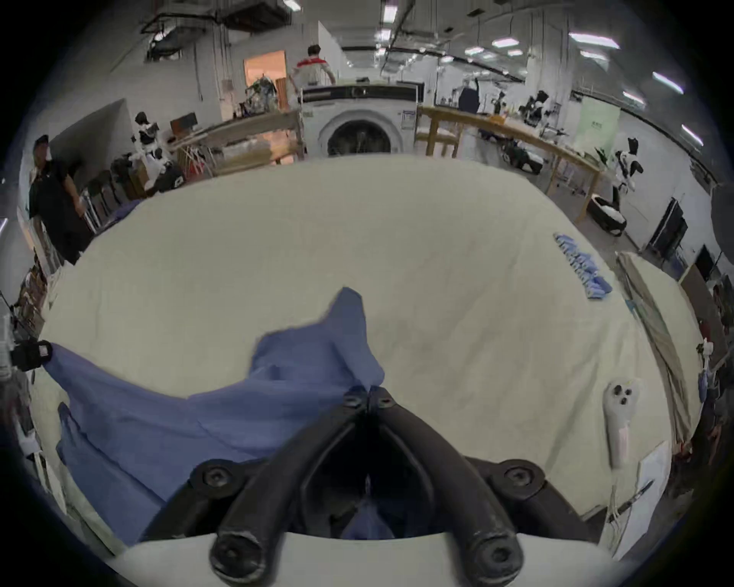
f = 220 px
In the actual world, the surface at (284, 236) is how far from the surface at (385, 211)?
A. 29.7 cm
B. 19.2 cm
B. 19.2 cm
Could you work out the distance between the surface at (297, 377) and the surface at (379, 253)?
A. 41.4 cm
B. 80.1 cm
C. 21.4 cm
C. 21.4 cm
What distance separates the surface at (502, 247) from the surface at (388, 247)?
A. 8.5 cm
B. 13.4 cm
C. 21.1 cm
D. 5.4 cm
C. 21.1 cm
